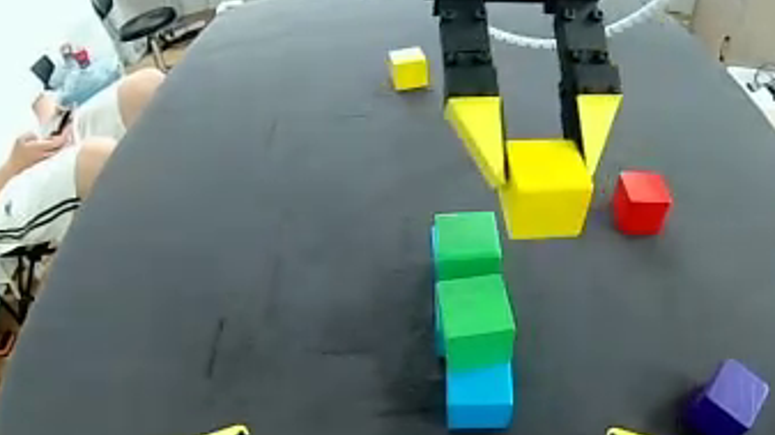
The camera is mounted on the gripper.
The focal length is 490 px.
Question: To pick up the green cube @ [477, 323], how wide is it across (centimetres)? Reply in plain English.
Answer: The true width of the green cube @ [477, 323] is 3.0 cm.

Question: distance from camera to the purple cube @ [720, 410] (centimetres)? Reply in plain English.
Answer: The z-distance from the camera to the purple cube @ [720, 410] is 19.6 cm.

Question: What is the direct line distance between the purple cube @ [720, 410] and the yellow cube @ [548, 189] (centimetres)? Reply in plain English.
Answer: A straight line from the purple cube @ [720, 410] to the yellow cube @ [548, 189] would be 14.1 cm long.

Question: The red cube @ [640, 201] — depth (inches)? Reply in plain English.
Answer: The range from the camera to the red cube @ [640, 201] is 11.3 in.

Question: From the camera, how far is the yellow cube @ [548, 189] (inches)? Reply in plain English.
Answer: The z-distance from the camera to the yellow cube @ [548, 189] is 7.0 in.

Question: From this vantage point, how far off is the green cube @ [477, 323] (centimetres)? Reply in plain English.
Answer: Looking through the camera, the green cube @ [477, 323] is about 20.2 cm away.

